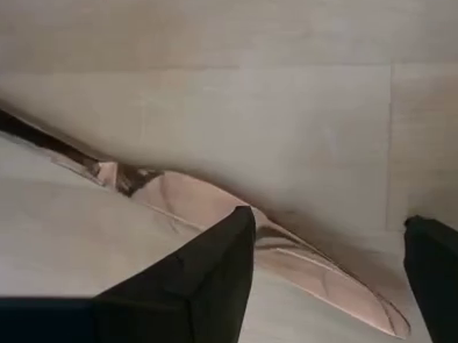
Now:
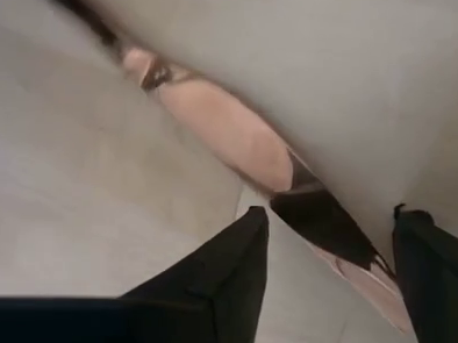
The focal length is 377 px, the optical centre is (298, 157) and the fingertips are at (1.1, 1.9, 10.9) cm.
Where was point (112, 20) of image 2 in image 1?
[82, 145]
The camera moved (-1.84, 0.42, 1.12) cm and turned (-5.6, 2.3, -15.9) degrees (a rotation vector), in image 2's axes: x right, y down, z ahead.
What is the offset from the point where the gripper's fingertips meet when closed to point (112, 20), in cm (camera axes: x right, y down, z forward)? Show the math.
In image 1: (82, 145)
Lens distortion: small
Corrected for the turn = (82, 145) rotated by (5.6, -2.3, 15.9) degrees = (75, 44)
Disparity in x = 75 − 112 = -37 px
Pixels from centre = 75 − 298 = -223 px
Depth = (focal length × move right − pixels from centre × move ahead) ÷ disparity = (377 × (-1.84) − (-223) × 1.12) ÷ (-37) = (-693.68 − (-249.76)) ÷ (-37) = -443.92 ÷ (-37) = 12.0 cm
Right of the camera = (x − centre x) × depth ÷ focal length = (112 − 298) × 12.0 ÷ 377 = -5.9 cm
Down from the camera = (y − centre y) × depth ÷ focal length = (20 − 157) × 12.0 ÷ 377 = -4.4 cm
From the fingertips = (right, down, depth) − fingertips = (-5.9, -4.4, 12.0) − (1.1, 1.9, 10.9) = (-7.0, -6.3, 1.1) cm
Would closing now pinch that exact spot? no
